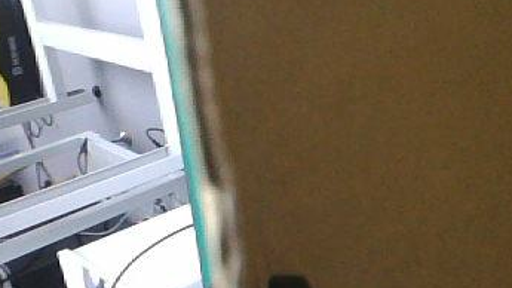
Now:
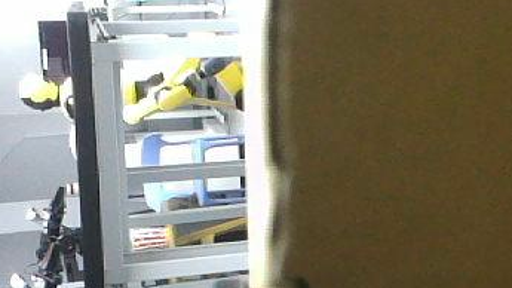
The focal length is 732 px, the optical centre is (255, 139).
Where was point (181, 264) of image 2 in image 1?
out of view
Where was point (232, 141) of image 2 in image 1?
out of view
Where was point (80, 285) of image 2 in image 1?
out of view
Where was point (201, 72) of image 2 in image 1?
out of view
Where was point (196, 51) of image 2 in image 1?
out of view
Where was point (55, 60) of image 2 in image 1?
out of view
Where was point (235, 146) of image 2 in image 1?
out of view
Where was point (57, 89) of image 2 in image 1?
out of view
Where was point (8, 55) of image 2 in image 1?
out of view
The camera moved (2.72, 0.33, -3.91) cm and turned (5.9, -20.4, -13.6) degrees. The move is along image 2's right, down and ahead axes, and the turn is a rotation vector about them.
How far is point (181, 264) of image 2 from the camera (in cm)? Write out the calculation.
In image 1: out of view, so can't triangulate
Estimated depth ≈ 165.9 cm
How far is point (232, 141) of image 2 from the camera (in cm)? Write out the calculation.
In image 1: out of view, so can't triangulate
Estimated depth ≈ 354.8 cm
